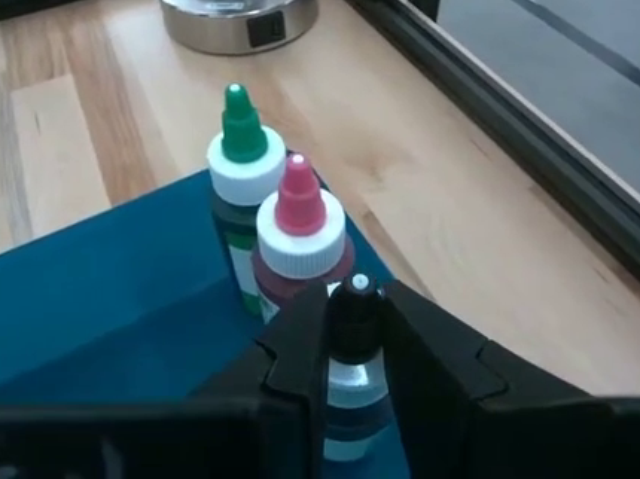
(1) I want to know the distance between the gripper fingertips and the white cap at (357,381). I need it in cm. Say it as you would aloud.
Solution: two centimetres
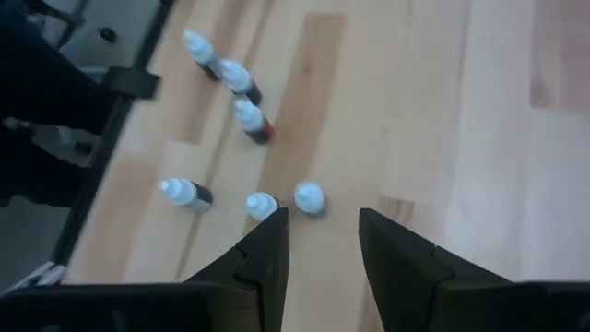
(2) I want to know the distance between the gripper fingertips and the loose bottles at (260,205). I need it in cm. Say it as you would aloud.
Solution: eight centimetres
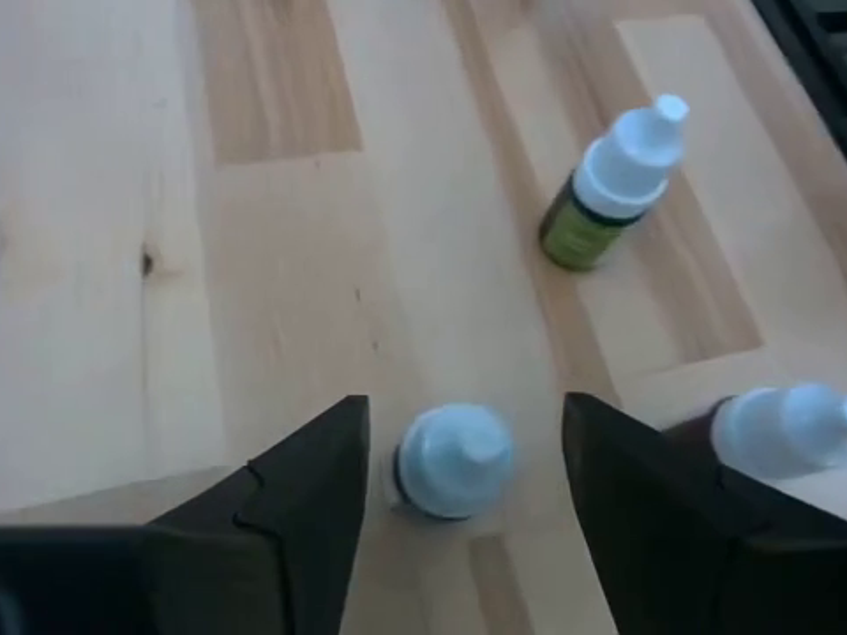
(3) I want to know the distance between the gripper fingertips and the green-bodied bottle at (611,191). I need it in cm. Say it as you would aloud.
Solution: six centimetres
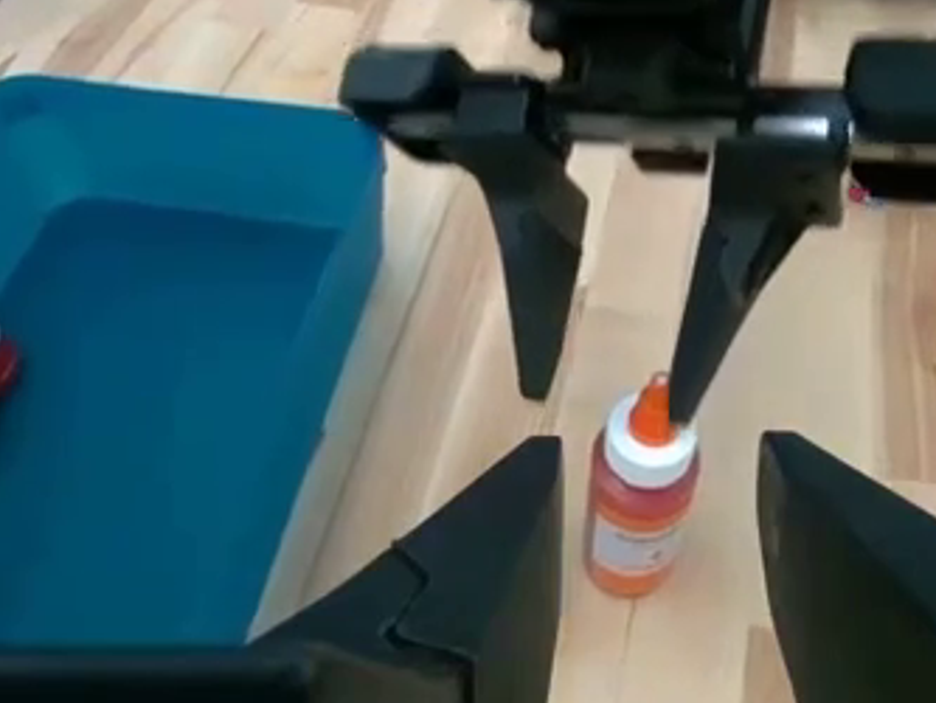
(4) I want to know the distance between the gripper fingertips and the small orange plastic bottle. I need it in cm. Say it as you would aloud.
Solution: seventeen centimetres
